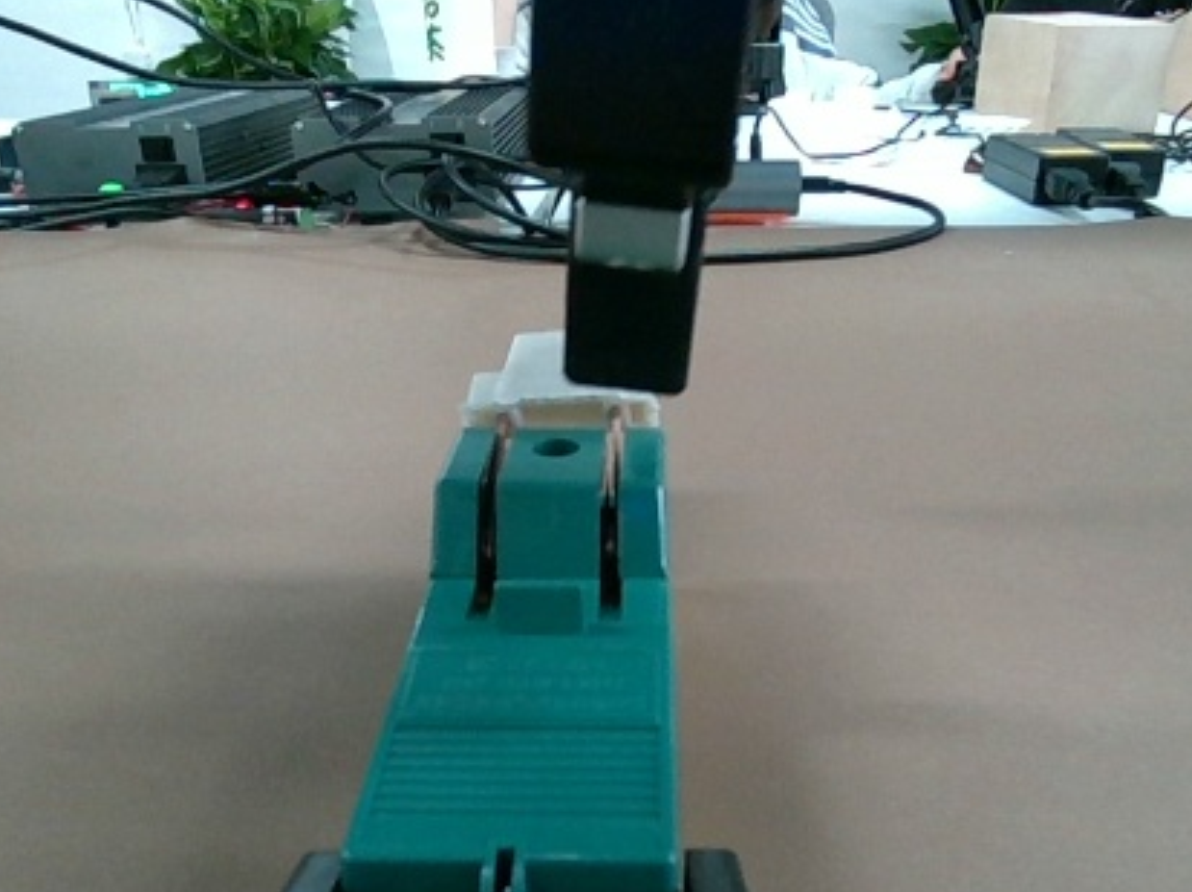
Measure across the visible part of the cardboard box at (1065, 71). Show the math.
Physical span ≈ 15.9 cm
Opposite edges: (980, 69), (1165, 74)
Apparent span = √((1165 − 980)² + (74 − 69)²) = 185 px
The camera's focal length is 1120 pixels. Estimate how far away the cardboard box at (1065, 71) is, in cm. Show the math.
Distance = focal length × physical span / apparent span = 1120 × 15.9 / 185 = 96.3 cm
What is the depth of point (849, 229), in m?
0.596
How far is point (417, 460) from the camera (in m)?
0.330
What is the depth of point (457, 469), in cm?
20.0
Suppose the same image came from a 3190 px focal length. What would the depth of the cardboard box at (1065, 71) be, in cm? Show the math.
Distance = focal length × physical span / apparent span = 3190 × 15.9 / 185 = 274.2 cm
